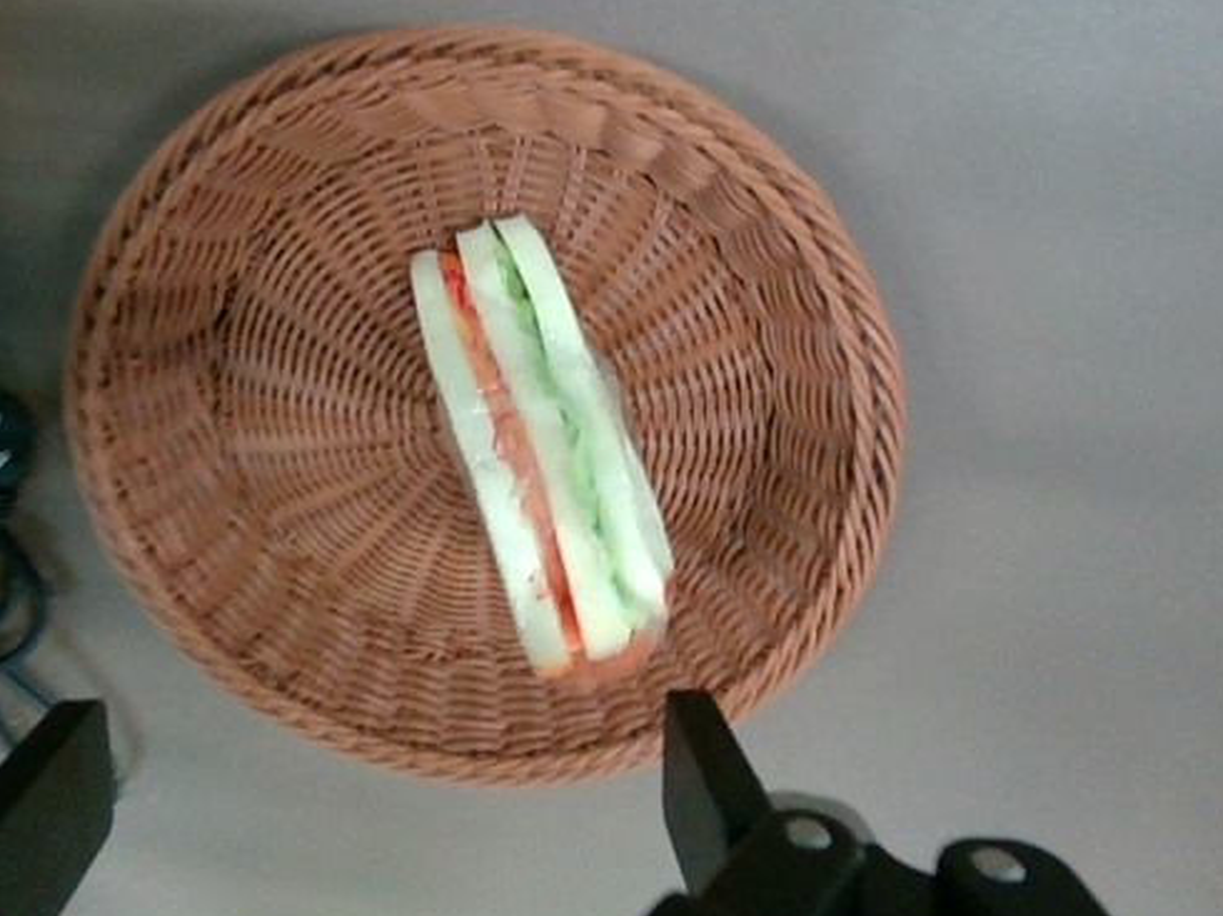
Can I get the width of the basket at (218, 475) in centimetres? about 28.7 centimetres
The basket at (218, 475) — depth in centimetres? about 39.2 centimetres
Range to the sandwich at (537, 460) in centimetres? about 29.0 centimetres
